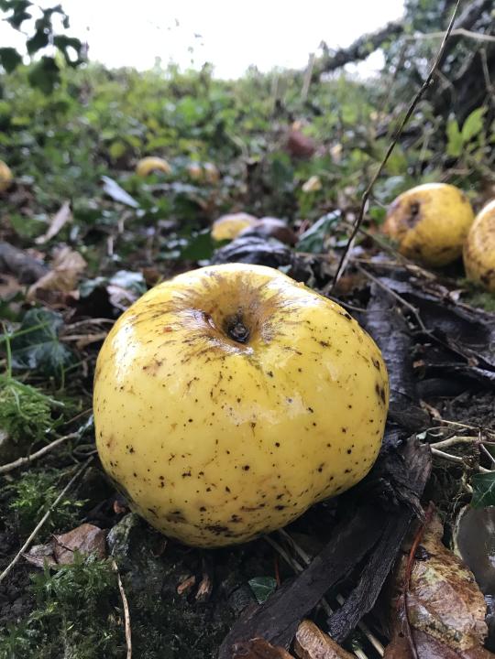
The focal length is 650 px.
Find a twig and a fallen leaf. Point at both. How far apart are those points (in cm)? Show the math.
Twig: at (125, 611), depth ≈ 17.2 cm
Fallen leaf: at (438, 603), depth ≈ 16.6 cm
Difference across the image ≈ 8.2 cm
Depth difference = 17.2 - 16.6 = 0.6 cm
Distance = √(difference across the image² + depth difference²) = √(8.2² + 0.6²) = 8.2 cm
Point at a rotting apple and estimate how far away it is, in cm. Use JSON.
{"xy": [236, 404], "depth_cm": 16.4}
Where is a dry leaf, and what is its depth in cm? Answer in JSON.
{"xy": [69, 546], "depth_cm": 18.9}
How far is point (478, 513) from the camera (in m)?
0.182
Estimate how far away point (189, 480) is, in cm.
16.4
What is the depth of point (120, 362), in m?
0.178
